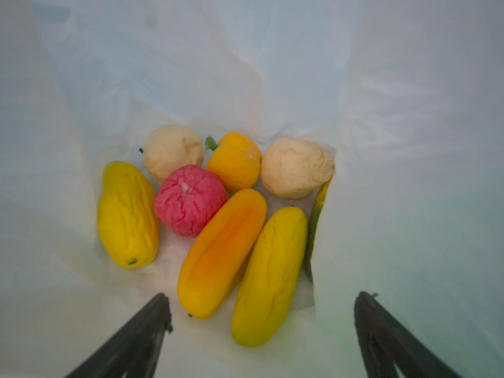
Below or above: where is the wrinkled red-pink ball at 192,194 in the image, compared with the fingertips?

above

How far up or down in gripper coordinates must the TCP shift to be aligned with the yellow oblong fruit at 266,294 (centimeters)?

down 7.0 cm

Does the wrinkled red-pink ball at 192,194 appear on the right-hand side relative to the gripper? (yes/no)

no

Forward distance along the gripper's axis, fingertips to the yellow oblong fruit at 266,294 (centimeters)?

5.6 cm

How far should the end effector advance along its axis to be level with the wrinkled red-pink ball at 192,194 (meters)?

0.123 m

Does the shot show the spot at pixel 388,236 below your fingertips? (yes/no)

no

